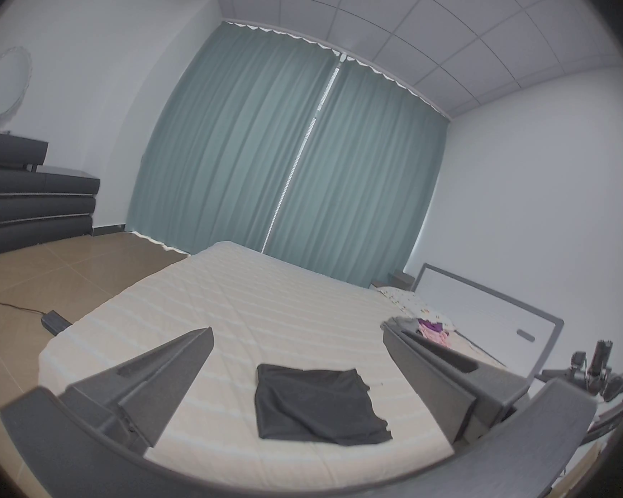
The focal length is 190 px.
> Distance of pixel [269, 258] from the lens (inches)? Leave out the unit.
59
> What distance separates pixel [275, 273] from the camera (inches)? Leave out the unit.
47
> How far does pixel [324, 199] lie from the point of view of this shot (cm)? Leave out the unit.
186
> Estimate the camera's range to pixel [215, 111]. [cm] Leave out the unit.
148
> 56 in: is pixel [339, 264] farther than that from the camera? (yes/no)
Yes
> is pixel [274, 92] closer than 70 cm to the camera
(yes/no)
No
